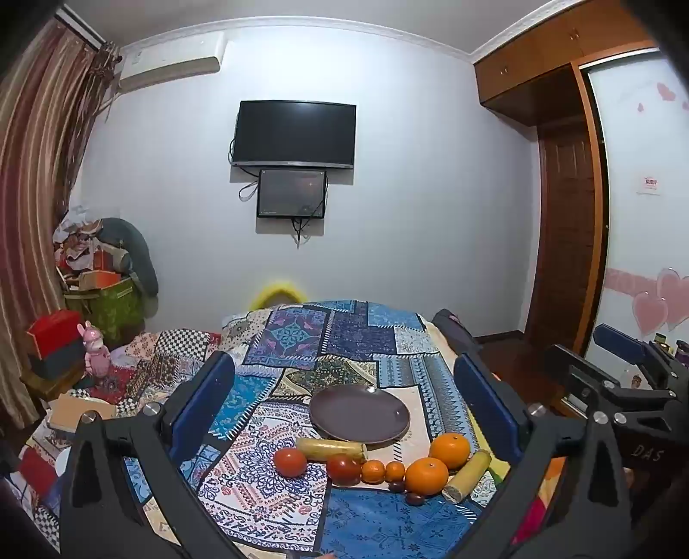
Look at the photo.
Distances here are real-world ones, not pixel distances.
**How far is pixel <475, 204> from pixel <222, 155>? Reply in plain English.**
Around 5.9 feet, point to point.

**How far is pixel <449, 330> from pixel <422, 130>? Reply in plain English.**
Around 4.7 feet, point to point.

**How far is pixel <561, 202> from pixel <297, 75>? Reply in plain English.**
Around 7.4 feet, point to point.

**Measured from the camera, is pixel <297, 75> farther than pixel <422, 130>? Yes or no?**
No

